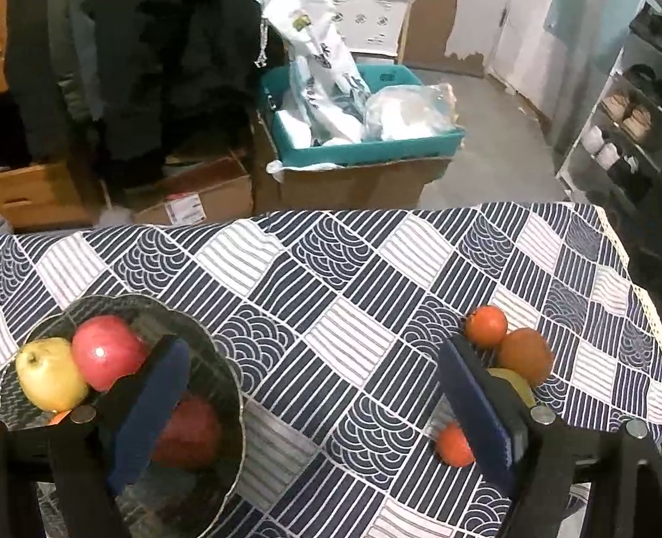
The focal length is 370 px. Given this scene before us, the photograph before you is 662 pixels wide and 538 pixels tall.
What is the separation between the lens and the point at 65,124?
470mm

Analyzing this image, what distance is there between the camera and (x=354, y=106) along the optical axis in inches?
23.71

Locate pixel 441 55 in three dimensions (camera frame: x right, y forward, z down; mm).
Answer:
(587, 1591, -1080)

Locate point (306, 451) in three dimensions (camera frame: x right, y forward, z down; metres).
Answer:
(-0.018, 0.268, 0.146)

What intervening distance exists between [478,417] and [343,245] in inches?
13.01

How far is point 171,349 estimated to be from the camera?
0.321 feet

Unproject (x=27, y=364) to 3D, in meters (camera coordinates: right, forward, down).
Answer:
(-0.244, 0.215, 0.085)

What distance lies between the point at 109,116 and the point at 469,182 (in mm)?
1051

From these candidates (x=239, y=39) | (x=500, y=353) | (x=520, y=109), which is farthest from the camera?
(x=520, y=109)

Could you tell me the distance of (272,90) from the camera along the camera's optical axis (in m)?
0.629

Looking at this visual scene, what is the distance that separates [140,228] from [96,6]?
33.6 cm

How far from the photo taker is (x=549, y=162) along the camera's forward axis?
1308 mm

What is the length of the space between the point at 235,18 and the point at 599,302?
70.4cm

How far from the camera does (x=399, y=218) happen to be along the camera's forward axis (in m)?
0.430

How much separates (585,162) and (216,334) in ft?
4.553

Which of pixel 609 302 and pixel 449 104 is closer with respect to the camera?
pixel 609 302

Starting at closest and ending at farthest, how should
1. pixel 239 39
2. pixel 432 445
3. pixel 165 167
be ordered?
pixel 432 445 < pixel 239 39 < pixel 165 167

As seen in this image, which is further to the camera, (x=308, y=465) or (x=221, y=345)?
(x=221, y=345)

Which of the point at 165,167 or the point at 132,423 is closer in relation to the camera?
the point at 132,423

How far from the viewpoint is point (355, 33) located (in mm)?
687

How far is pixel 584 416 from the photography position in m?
0.329

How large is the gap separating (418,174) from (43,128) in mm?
704

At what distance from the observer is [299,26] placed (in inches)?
18.20
